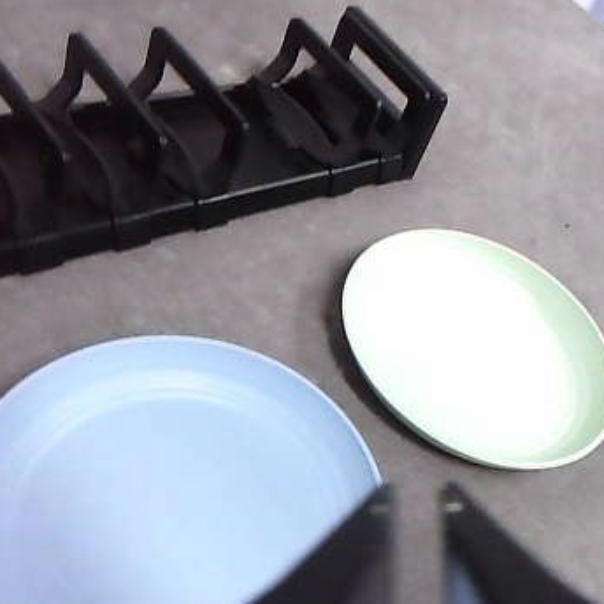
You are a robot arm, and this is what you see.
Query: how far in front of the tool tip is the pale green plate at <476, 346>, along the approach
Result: 40.4 cm
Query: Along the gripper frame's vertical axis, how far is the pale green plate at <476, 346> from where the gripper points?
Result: Down 12.0 cm
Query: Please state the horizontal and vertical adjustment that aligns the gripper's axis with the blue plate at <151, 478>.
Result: Left 13.5 cm / down 13.2 cm
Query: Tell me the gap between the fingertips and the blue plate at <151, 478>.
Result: 30.8 cm
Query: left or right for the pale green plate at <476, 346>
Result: Right
